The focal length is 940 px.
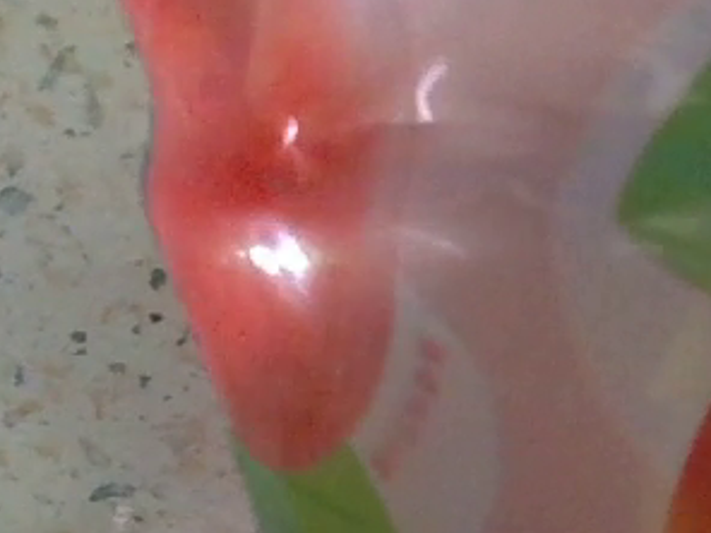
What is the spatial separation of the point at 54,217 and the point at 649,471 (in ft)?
0.244

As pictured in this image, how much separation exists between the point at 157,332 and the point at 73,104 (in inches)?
1.06

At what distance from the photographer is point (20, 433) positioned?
4.44 inches

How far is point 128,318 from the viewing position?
111 mm

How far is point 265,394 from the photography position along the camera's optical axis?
0.062 m

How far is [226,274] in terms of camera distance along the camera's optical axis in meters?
0.061

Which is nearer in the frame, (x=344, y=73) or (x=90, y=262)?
(x=344, y=73)

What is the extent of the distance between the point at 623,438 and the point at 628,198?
16 mm

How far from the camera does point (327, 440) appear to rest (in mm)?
61

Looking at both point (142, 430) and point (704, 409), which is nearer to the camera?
point (704, 409)

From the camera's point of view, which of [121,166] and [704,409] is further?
[121,166]

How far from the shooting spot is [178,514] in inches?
4.58

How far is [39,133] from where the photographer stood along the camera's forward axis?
10.7cm

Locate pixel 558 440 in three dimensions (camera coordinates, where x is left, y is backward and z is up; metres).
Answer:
(-0.013, -0.059, -0.011)

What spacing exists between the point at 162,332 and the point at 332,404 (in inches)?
2.20

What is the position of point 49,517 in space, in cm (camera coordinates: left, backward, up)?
(3.8, -11.5, -3.1)

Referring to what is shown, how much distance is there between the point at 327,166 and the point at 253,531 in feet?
0.238

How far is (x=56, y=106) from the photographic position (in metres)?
0.106

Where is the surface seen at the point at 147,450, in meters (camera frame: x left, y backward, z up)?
(0.025, -0.114, -0.022)

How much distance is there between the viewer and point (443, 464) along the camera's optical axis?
2.34 inches
